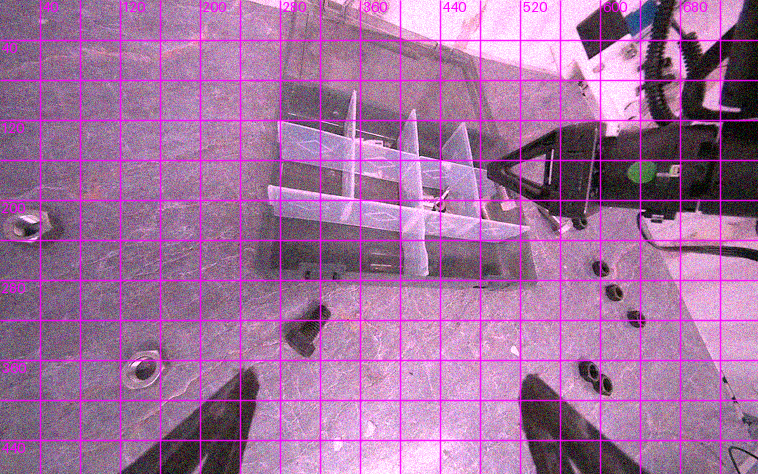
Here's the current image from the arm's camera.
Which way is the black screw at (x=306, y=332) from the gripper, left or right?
Left.
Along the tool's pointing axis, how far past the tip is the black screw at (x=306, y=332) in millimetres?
About 109 millimeters.
